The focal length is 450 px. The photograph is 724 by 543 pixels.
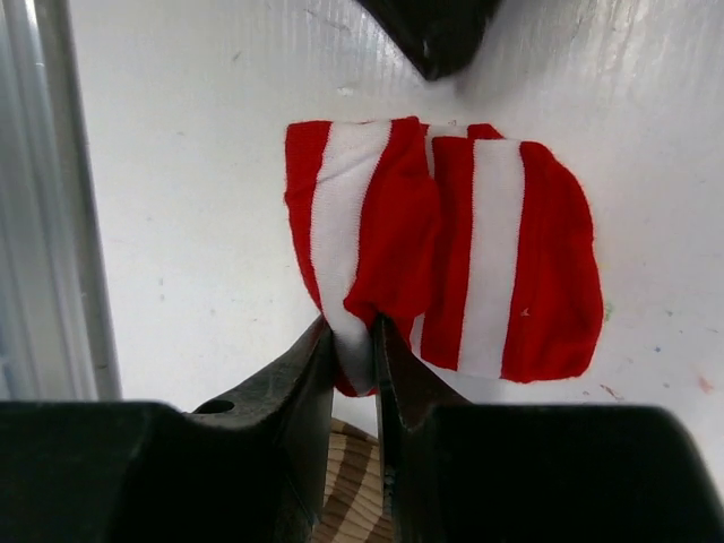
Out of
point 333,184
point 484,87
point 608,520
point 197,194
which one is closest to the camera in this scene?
point 608,520

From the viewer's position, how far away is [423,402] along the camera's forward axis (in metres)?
0.077

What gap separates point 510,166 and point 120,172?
0.161 metres

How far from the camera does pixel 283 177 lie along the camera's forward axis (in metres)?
0.167

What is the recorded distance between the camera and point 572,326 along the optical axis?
0.460 ft

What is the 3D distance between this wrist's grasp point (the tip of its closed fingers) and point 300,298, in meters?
0.040

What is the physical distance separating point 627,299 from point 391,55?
109 mm

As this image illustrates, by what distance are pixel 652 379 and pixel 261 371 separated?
129mm

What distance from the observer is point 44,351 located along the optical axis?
241mm

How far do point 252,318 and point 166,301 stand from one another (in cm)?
4.6

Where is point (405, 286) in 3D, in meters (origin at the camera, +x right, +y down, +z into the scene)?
(0.010, 0.005, 0.127)

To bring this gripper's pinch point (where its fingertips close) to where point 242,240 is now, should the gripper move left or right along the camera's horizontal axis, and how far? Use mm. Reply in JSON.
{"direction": "left", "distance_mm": 47}

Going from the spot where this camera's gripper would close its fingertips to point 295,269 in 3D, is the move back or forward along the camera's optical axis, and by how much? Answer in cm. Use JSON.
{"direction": "forward", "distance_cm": 2.9}

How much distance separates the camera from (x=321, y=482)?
0.117 meters

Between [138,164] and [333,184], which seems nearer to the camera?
[333,184]

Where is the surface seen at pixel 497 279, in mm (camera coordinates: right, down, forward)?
(40, 3, 141)

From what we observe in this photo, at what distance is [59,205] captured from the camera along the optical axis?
0.675ft

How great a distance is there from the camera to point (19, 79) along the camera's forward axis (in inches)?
7.47

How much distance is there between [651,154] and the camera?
0.129 metres

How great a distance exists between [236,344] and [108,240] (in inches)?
3.07

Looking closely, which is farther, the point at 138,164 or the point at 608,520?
the point at 138,164

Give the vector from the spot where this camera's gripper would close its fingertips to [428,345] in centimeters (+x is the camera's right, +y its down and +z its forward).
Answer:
(2.5, 0.7, 0.2)

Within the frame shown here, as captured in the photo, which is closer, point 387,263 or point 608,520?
point 608,520

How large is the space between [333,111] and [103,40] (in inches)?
3.99

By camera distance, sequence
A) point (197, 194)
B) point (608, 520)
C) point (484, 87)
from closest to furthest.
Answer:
1. point (608, 520)
2. point (484, 87)
3. point (197, 194)

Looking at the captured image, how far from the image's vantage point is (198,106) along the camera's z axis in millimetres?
170

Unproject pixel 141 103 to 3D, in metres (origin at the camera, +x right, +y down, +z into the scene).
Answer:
(-0.092, -0.067, 0.177)
